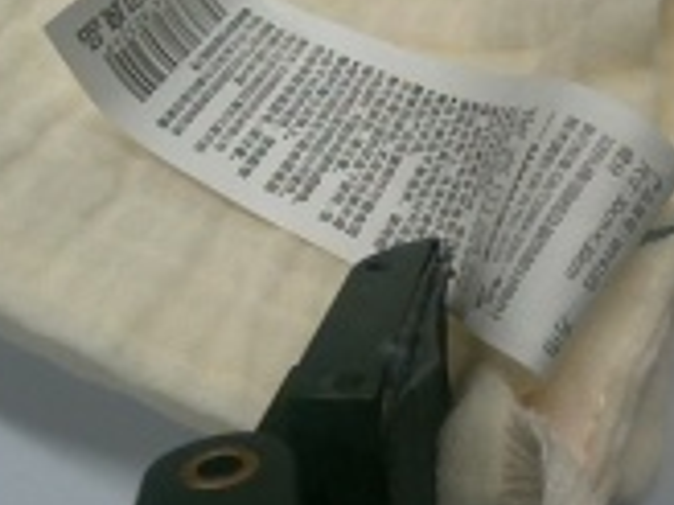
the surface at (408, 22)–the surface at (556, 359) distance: 7.7 cm
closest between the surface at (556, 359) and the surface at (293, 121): the surface at (556, 359)
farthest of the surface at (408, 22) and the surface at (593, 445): the surface at (408, 22)
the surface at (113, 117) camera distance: 14.3 cm
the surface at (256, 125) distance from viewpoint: 14.2 cm
